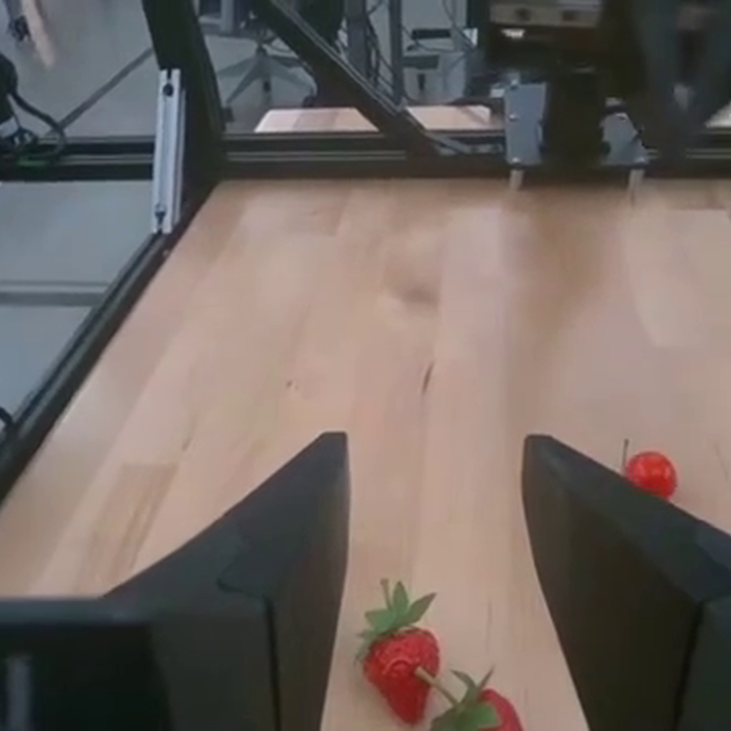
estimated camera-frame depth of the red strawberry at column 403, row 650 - 26.5 cm
